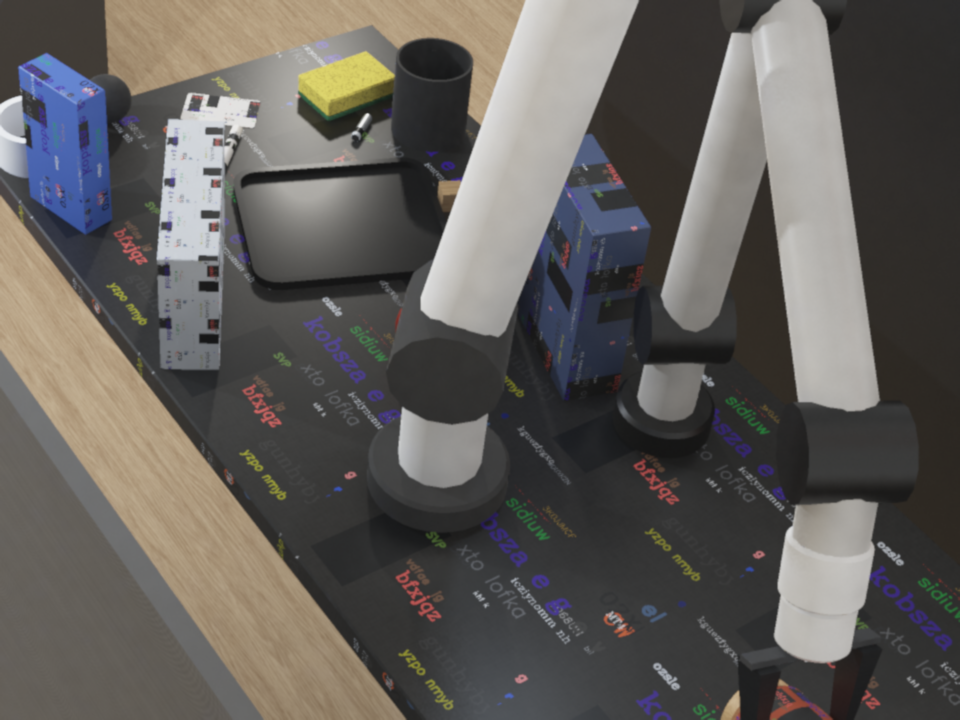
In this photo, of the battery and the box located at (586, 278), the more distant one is the battery.
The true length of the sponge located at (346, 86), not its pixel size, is 0.1 m.
